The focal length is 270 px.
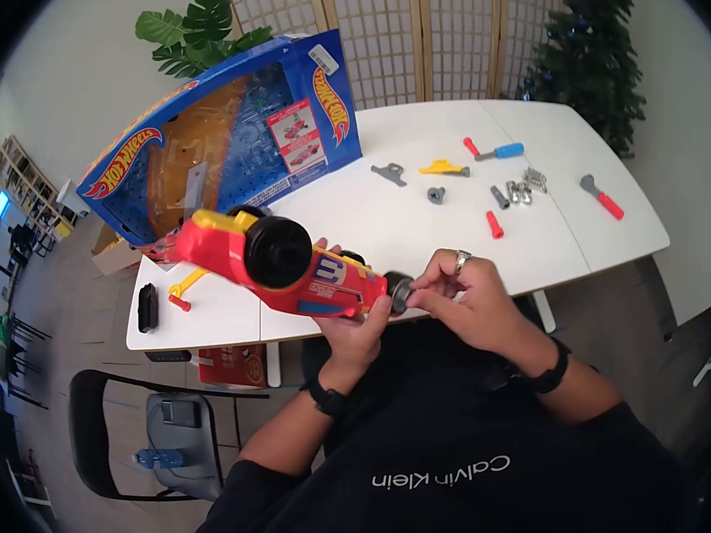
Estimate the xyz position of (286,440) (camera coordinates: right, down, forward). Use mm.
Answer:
(-94, 228, 299)

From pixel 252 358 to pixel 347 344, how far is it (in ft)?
2.986

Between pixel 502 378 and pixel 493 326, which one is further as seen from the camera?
pixel 502 378

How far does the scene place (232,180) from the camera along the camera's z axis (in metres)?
0.531

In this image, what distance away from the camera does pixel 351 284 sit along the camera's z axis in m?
0.236

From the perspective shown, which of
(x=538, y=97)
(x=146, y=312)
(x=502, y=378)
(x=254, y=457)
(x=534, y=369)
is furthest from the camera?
(x=538, y=97)

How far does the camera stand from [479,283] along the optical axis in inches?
8.97

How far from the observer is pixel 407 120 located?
24.52 inches

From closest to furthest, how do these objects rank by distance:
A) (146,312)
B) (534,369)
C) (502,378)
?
(534,369) < (502,378) < (146,312)

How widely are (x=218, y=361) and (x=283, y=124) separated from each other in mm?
814

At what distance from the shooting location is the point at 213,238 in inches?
6.13

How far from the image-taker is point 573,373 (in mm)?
212

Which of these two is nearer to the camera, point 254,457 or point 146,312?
point 254,457

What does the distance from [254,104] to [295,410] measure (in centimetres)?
50.9

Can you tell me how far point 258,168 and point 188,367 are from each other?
1188 mm

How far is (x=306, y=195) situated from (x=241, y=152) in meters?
0.165

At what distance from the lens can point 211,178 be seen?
496mm

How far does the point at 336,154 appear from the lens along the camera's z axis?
53.5 centimetres

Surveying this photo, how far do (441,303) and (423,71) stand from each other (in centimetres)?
127.7

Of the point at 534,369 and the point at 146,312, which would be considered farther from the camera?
the point at 146,312

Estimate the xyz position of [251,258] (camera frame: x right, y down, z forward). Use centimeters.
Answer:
(-6.7, -0.5, 16.7)

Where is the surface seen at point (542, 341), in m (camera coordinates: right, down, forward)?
(0.194, 0.078, 0.227)

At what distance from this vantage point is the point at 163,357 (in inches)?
18.21
